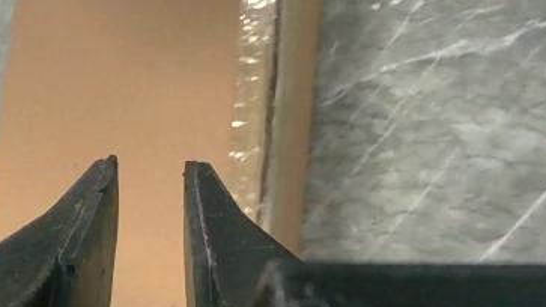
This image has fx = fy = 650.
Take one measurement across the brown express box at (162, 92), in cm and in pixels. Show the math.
Real size ≈ 18.8 cm
Edge pixels: (5, 75), (312, 109)
Apparent size = √((312 - 5)² + (109 - 75)²) = 309 px
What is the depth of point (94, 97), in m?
0.368
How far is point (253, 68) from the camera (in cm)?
31.8
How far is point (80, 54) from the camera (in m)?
0.378
